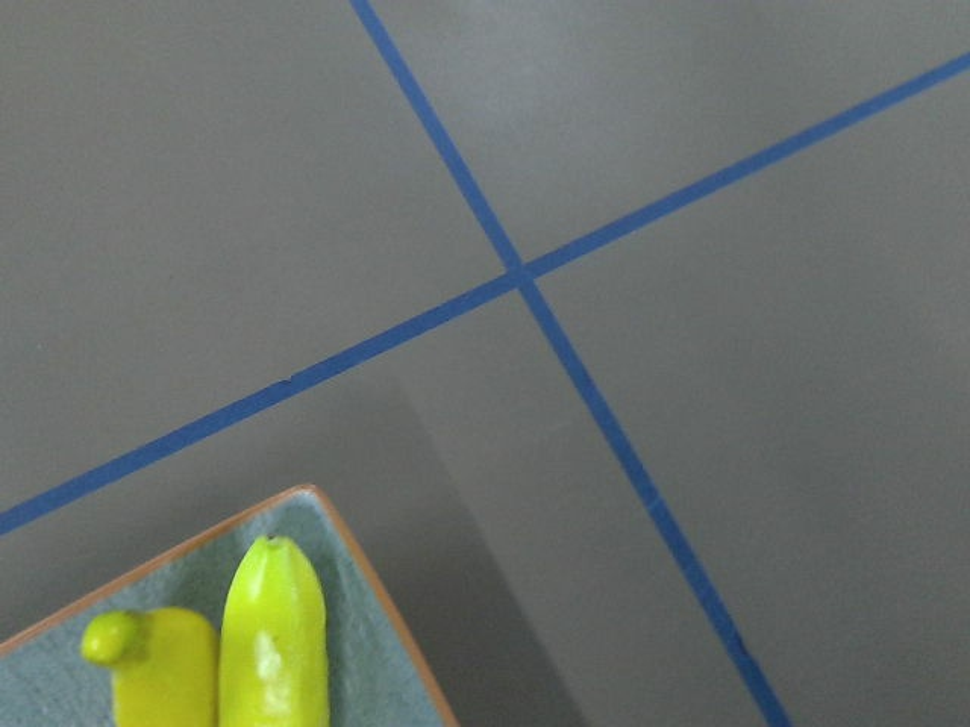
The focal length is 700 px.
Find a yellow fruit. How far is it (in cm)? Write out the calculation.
Location: (159, 655)
Edges: (105, 667), (215, 667)
Span in the image = 215 - 105 = 110 px
Physical span ≈ 3.6 cm
Distance = focal length * physical span / span in the image = 700 * 3.6 / 110 = 22.9 cm
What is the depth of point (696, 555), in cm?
34.9
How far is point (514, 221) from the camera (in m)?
0.396
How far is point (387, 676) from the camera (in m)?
0.272
